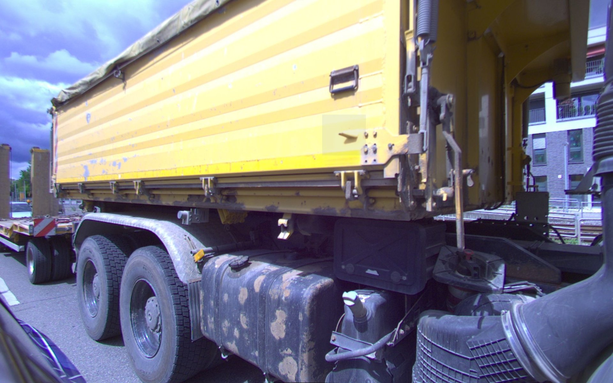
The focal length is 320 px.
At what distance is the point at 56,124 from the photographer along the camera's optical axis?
401 centimetres

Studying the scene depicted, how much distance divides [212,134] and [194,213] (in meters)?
0.98

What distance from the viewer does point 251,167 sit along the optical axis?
191cm

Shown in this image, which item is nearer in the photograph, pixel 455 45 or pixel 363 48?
pixel 363 48

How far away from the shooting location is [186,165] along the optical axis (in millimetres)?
2176

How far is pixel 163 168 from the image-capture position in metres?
2.12

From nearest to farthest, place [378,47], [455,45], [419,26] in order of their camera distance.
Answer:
[419,26] → [378,47] → [455,45]

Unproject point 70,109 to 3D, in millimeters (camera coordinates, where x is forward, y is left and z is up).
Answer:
(3512, 2551, 862)

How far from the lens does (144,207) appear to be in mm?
3297

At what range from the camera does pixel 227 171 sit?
5.34 feet

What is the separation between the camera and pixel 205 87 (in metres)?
1.59

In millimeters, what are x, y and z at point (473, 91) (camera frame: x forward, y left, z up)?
(1215, -654, 367)

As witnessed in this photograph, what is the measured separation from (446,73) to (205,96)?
3.60 feet

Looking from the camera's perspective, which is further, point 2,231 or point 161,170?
point 2,231

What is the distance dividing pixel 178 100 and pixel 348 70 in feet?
3.16

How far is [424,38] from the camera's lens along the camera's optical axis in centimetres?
102

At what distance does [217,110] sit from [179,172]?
1.49 feet

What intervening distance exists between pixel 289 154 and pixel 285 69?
0.57m

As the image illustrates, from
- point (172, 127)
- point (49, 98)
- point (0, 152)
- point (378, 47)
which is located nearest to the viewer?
point (378, 47)

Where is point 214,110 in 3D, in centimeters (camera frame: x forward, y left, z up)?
(195, 54, 48)

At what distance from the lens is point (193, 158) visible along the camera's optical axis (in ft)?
7.05

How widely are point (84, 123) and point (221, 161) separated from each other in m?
2.24
